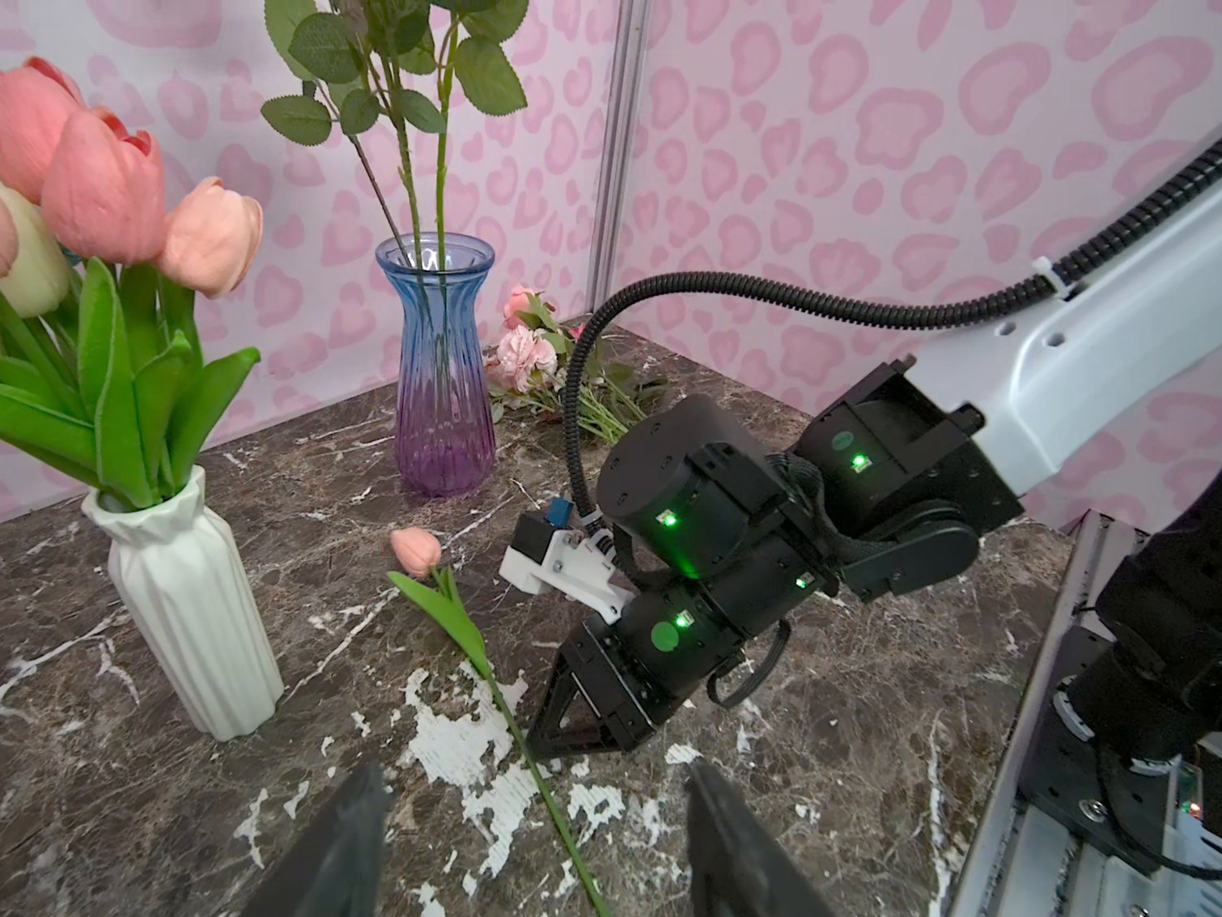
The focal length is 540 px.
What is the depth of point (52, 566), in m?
0.468
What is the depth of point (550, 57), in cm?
72.8
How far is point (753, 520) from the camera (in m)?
0.251
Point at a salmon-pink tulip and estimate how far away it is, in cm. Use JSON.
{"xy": [106, 210], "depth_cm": 18.0}
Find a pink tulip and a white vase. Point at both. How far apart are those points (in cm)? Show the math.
Pink tulip: at (214, 224), depth ≈ 20.7 cm
White vase: at (176, 568), depth ≈ 27.8 cm
Difference across the image ≈ 14.6 cm
Depth difference = 27.8 - 20.7 = 7.1 cm
Straight-line distance = sqrt(difference across the image^2 + depth difference^2) = sqrt(14.6^2 + 7.1^2) = 16.2 cm
